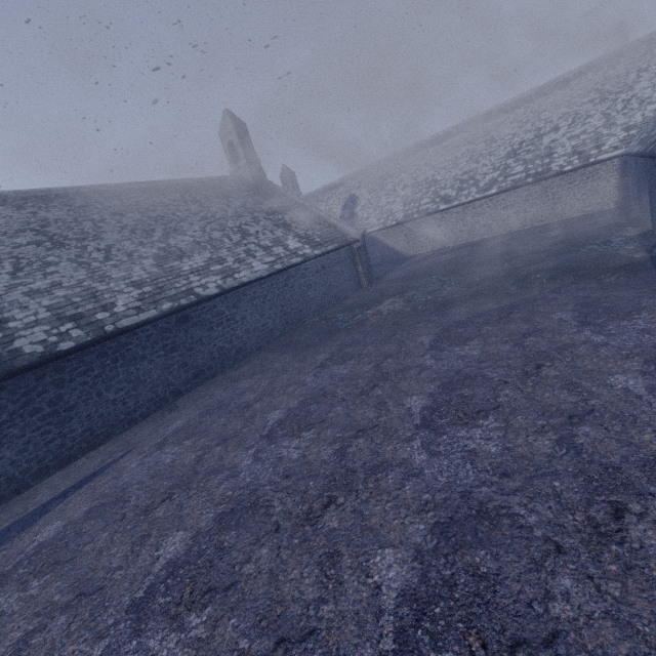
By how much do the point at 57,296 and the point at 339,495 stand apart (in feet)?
34.5

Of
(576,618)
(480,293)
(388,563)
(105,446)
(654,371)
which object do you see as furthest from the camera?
(480,293)

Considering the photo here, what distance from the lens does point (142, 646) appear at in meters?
3.62

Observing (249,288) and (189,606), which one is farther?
(249,288)

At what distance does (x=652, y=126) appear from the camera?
15117 mm

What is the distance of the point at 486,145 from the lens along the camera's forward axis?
25.1 meters

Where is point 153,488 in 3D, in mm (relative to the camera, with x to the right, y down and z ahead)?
(-3474, 3188, 6520)

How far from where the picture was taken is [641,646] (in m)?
2.46

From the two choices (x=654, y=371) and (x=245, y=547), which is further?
(x=654, y=371)

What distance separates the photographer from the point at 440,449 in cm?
506

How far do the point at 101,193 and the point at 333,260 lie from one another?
1159 centimetres

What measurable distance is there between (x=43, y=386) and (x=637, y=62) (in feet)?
112

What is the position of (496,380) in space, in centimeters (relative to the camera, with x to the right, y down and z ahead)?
(326, 102, 633)

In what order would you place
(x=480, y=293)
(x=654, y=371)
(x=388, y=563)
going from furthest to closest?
(x=480, y=293), (x=654, y=371), (x=388, y=563)

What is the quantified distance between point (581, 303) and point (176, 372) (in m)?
12.2

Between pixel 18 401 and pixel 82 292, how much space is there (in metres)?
3.73

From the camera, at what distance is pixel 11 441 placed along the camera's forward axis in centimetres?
805

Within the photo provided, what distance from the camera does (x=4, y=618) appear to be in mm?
4590

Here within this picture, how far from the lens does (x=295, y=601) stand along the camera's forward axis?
11.7 ft

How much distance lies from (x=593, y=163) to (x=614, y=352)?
64.3 feet

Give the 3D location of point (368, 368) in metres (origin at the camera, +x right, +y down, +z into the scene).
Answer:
(1.08, 1.08, 8.73)

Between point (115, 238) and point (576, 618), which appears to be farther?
point (115, 238)

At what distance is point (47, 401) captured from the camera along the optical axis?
8.62 m
